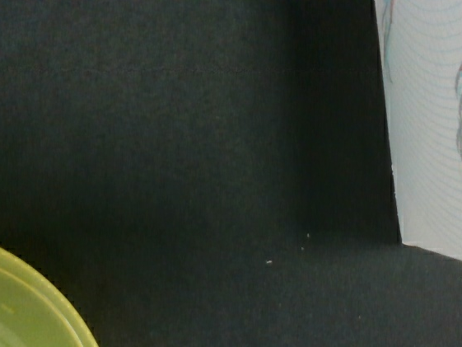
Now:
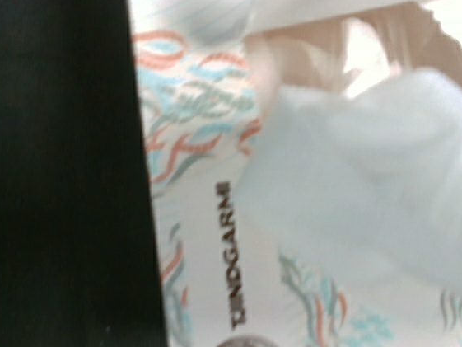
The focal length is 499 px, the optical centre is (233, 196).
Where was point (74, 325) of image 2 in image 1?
[274, 233]
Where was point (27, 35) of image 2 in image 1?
out of view
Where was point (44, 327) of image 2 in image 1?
[245, 234]
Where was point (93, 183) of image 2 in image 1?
[295, 97]
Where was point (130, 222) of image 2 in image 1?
[330, 135]
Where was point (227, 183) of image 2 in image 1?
out of view
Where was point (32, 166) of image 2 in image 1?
[237, 79]
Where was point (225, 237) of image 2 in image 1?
out of view
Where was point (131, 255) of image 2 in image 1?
[330, 167]
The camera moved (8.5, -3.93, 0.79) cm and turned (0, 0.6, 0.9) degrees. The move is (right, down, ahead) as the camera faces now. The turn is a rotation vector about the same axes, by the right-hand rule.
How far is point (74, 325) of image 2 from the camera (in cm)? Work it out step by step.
Same point in image 1: (274, 233)
Lens distortion: small
Corrected for the turn = (274, 233) rotated by (0, -0.6, -0.9) degrees = (269, 232)
Shift in x = 269 − 74 = 195 px
Pixels from centre = 269 − 233 = 36 px
Depth = (focal length × move right − pixels from centre × move ahead) / shift = (499 × 8.5 − 36 × 0.79) / 195 = (4241.5 − 28.44) / 195 = 4213.06 / 195 = 21.6 cm
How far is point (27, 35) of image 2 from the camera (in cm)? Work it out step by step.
Same point in image 1: out of view, so can't triangulate
Depth by eye ≈ 21.7 cm
